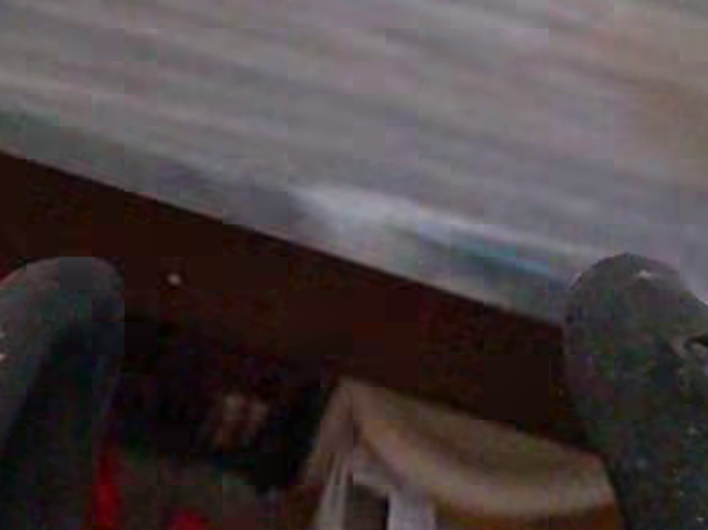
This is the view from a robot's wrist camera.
**Check: point (451, 245) nearer than 50 centimeters to camera?**
yep

**Check: point (70, 400) nearer than 3 centimeters to camera?**
nope

**Check: point (311, 74) nearer than 60 centimeters to camera?**
yep

**Check: point (164, 233) nearer than 30 centimeters to camera?**
yep

**Check: point (535, 194) nearer than 30 centimeters to camera?**
yep

